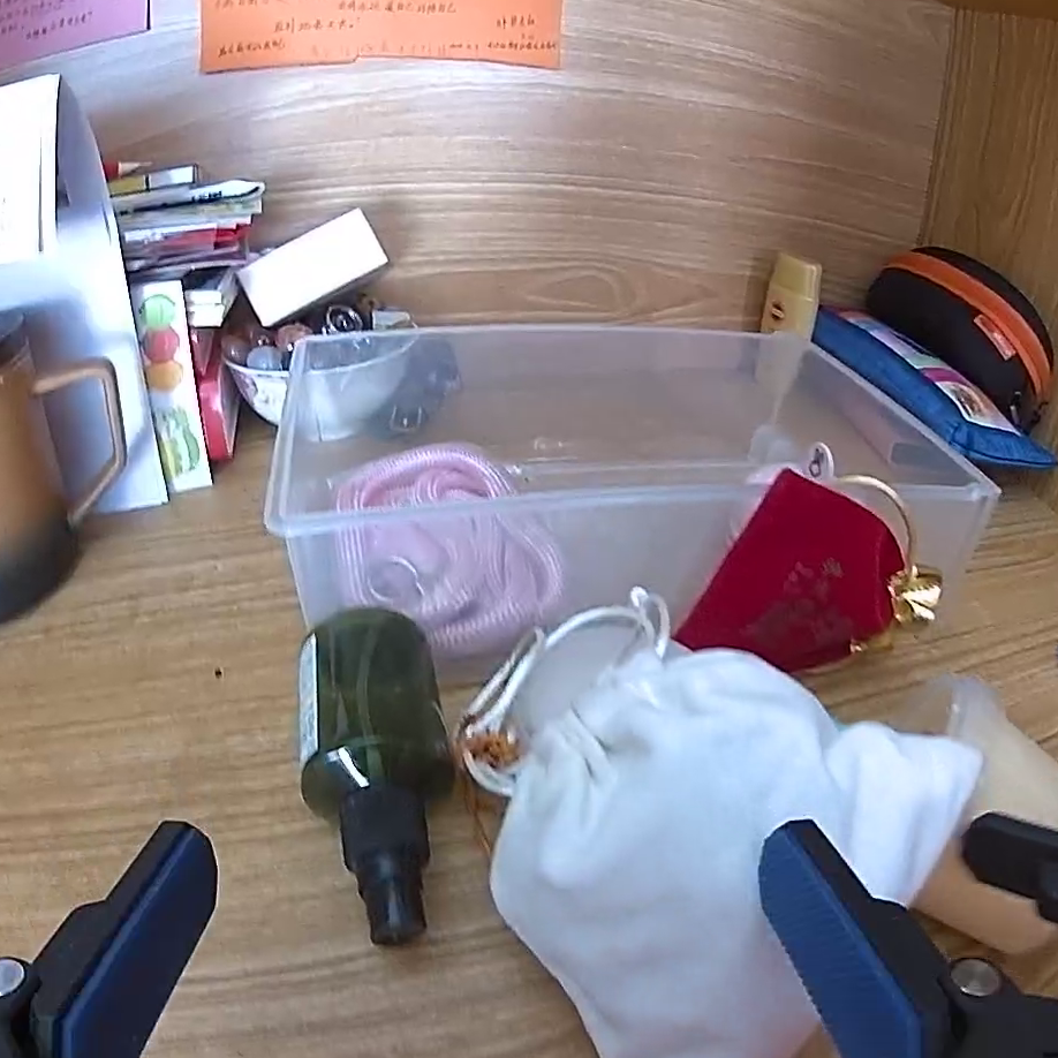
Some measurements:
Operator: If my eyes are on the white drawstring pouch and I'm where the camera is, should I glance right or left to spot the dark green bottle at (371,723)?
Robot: Left.
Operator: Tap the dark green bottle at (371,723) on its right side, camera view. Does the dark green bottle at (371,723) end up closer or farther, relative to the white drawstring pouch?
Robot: Farther.
